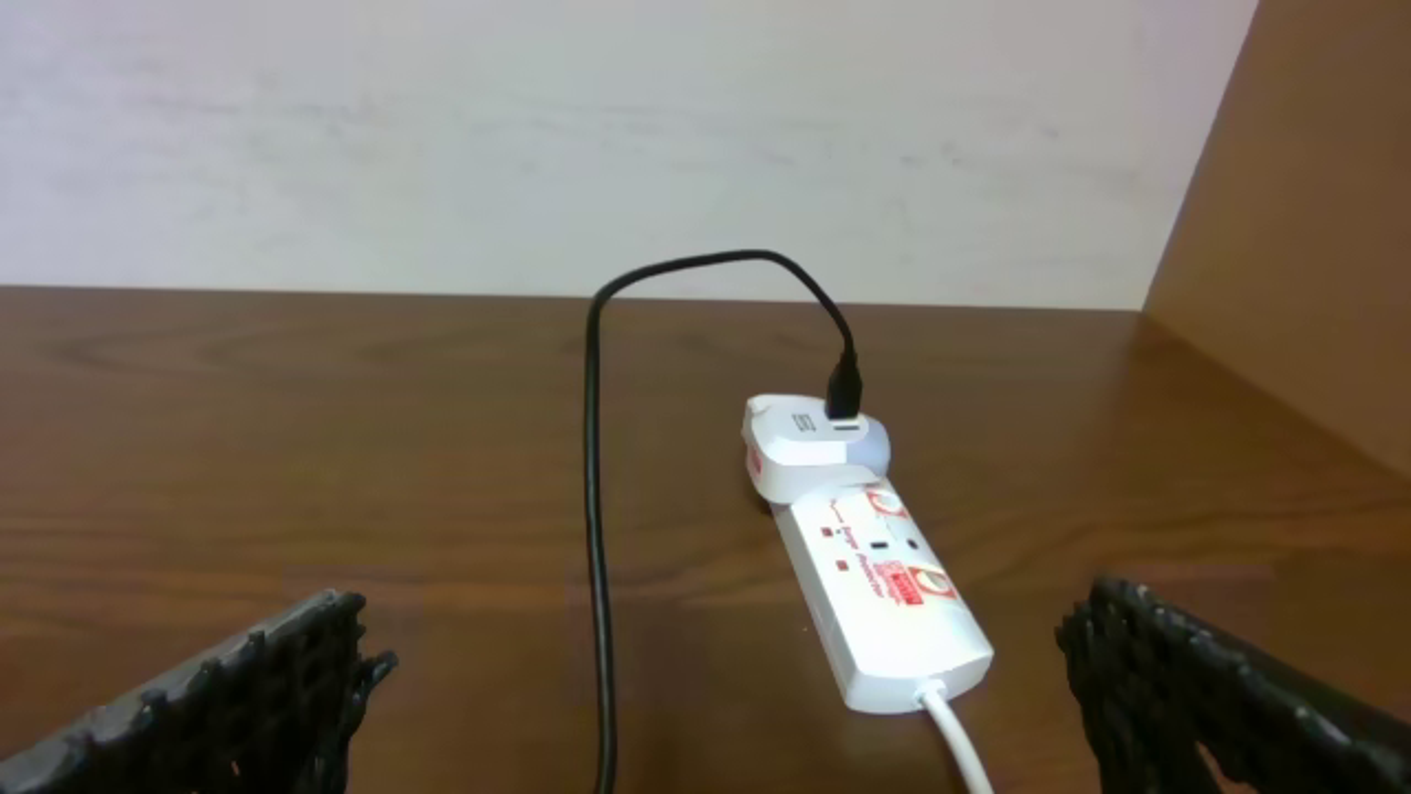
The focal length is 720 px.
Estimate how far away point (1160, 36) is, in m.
0.577
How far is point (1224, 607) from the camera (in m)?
0.351
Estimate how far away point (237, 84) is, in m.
0.504
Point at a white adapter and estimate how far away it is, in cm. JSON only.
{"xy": [909, 649], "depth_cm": 28.0}
